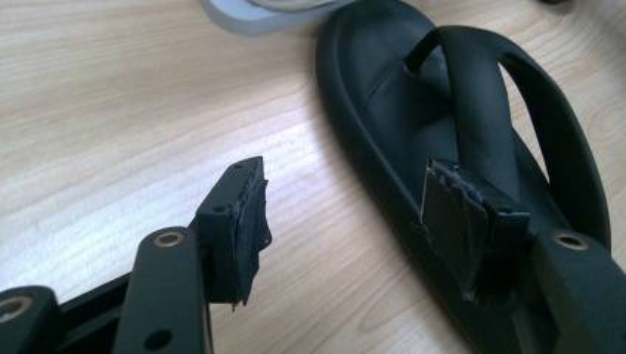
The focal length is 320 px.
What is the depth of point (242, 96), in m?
0.177
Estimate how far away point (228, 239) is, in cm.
7.3
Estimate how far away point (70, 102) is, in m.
0.148
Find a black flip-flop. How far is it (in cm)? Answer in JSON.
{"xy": [411, 83], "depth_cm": 20.1}
